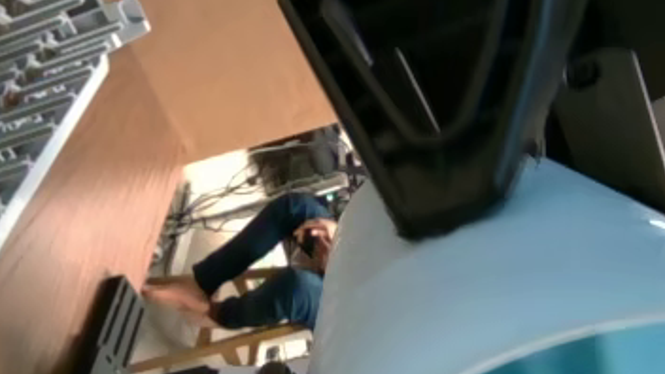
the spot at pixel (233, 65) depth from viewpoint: 91 cm
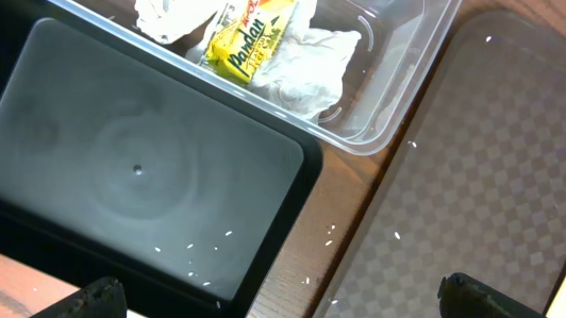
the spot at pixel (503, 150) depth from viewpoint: 32 cm
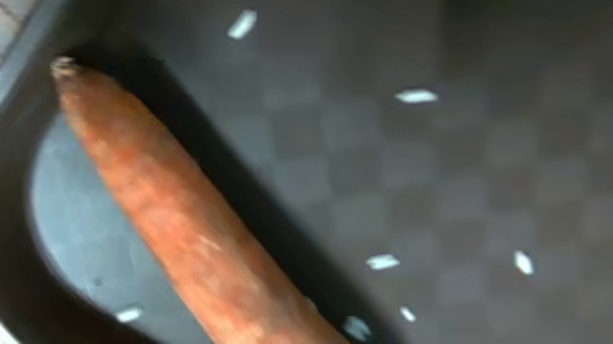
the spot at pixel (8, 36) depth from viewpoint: 13 cm
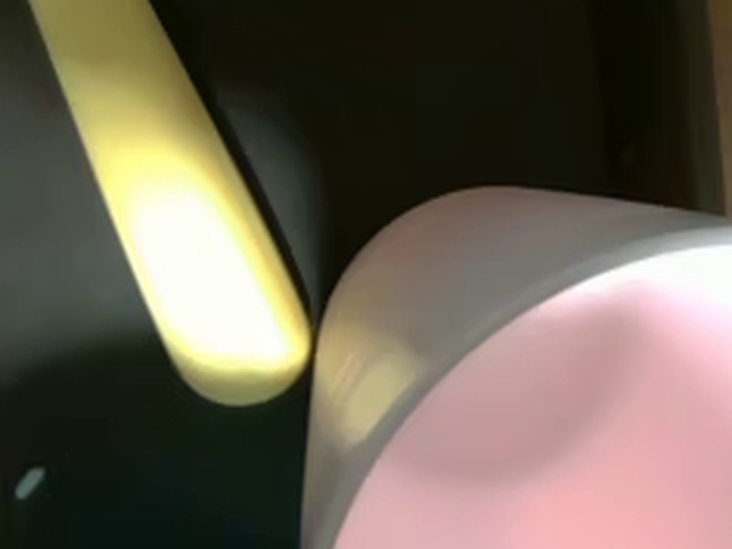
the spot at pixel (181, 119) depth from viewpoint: 15 cm
